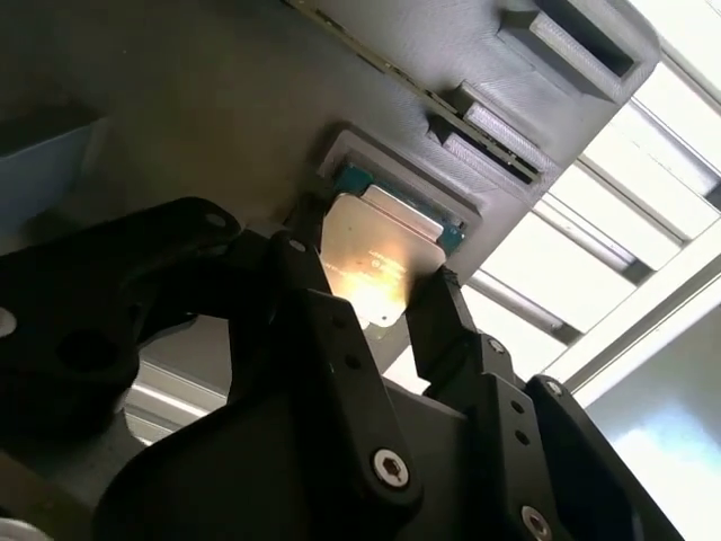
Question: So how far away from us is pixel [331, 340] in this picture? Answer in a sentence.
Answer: The camera sees pixel [331, 340] at a depth of 8 centimetres.

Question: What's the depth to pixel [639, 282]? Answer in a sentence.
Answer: The picture puts pixel [639, 282] at a depth of 19 centimetres.

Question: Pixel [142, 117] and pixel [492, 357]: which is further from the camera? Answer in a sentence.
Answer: Comparing pixel [142, 117] with pixel [492, 357], the object at greater depth is pixel [142, 117].

